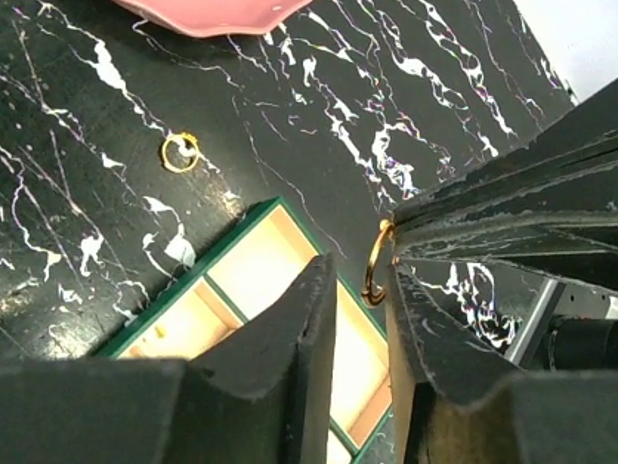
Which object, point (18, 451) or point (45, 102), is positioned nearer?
point (18, 451)

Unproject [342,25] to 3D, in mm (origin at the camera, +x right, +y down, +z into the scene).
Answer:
(25, -155, 424)

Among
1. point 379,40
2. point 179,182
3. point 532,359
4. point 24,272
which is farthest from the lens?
point 532,359

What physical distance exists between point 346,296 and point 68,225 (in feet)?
0.556

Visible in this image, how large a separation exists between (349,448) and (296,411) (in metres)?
0.326

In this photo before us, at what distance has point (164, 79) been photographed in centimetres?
34.5

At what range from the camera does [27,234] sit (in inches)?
11.76

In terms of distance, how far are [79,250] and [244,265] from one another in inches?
3.56

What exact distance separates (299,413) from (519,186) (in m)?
0.082

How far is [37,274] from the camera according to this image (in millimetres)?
299

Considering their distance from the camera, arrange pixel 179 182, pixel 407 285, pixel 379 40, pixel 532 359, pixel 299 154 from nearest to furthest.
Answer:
pixel 407 285 → pixel 179 182 → pixel 299 154 → pixel 379 40 → pixel 532 359

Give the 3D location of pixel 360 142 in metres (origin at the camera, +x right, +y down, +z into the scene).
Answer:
(0.038, -0.066, 0.421)

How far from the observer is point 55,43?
12.37 inches

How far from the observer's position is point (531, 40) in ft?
1.837

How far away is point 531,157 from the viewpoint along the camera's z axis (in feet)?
0.397

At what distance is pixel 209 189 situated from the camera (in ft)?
1.158

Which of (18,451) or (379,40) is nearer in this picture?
(18,451)

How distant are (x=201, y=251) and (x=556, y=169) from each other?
0.839 ft

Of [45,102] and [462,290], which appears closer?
[45,102]

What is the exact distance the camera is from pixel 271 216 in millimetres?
362

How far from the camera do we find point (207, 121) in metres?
0.357

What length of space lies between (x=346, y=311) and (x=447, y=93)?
21.5cm

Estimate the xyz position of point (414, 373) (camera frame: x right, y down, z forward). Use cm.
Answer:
(1.4, 1.8, 7.6)
